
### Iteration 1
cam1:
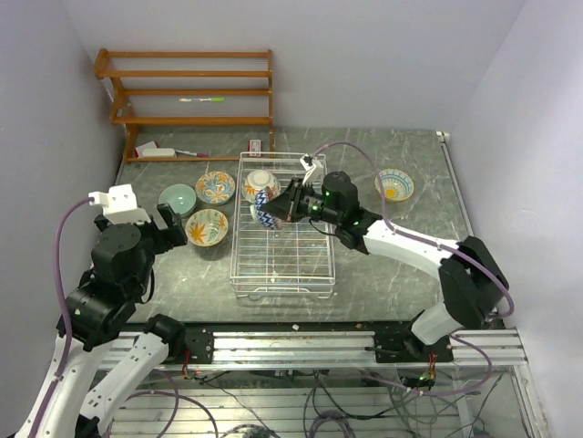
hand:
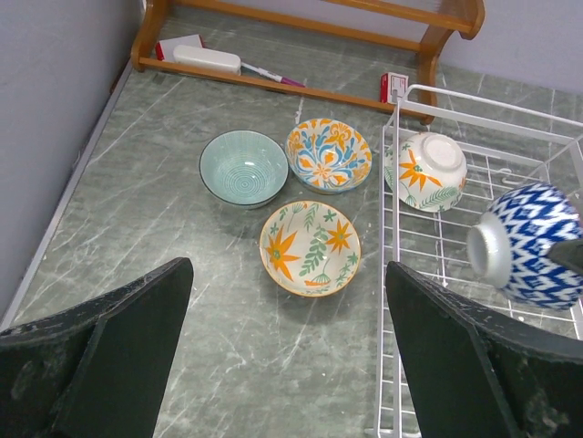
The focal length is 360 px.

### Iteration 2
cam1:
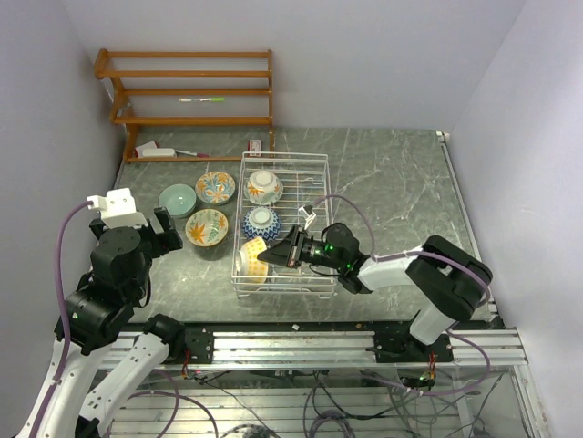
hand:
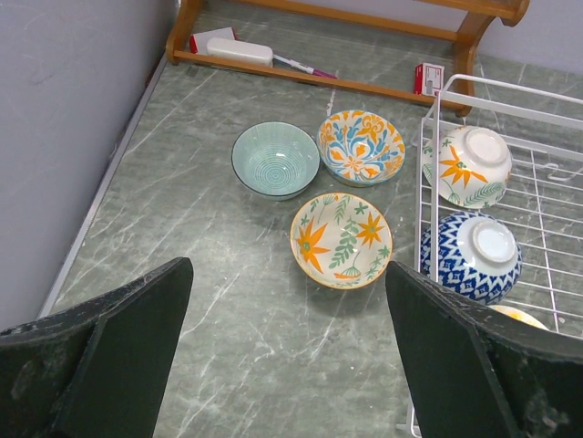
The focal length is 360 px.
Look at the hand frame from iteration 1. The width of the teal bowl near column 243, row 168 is 11 cm.
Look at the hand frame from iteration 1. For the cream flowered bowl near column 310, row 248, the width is 12 cm.
